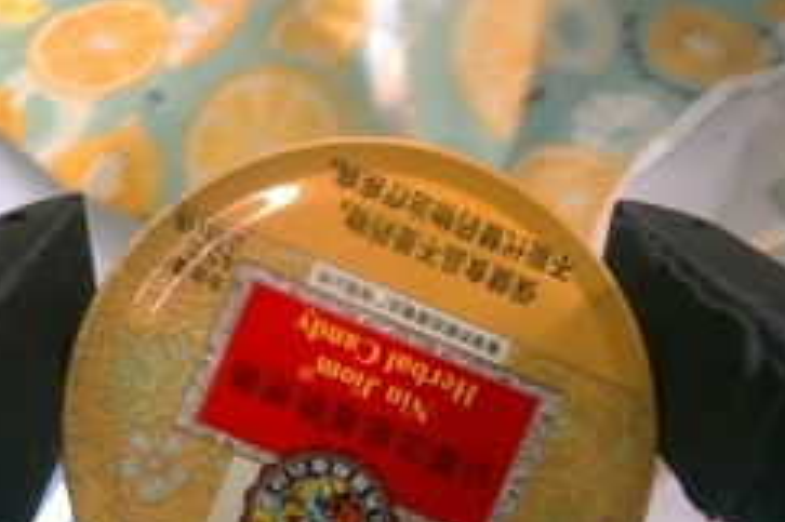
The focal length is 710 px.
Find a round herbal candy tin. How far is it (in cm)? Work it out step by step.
Location: (361, 413)
Edge pixels: (66, 416), (653, 416)
Apparent span = 653 - 66 = 587 px
True span ≈ 6.3 cm
Distance = focal length × true span / apparent span = 710 × 6.3 / 587 = 7.6 cm
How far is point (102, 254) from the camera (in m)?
0.24
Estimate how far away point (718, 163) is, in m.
0.28
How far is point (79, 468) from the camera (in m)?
0.07
